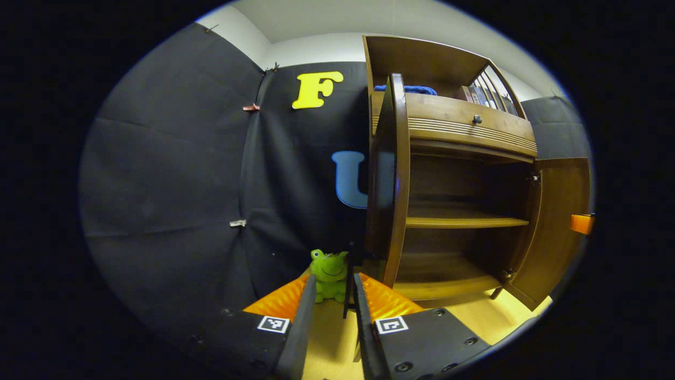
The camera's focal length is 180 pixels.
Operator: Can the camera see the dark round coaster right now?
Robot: No.
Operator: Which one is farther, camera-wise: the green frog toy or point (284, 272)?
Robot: Point (284, 272).
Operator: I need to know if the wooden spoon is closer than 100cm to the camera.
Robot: Can't see any wooden spoon.
